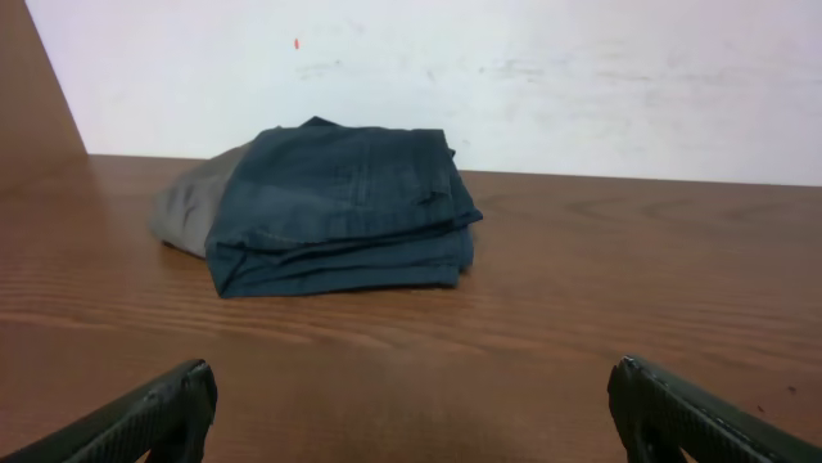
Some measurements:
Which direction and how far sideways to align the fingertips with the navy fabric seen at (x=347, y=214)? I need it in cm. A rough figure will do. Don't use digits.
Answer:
left by six centimetres
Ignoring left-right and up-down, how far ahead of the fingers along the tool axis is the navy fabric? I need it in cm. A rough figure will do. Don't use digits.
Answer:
twenty-eight centimetres
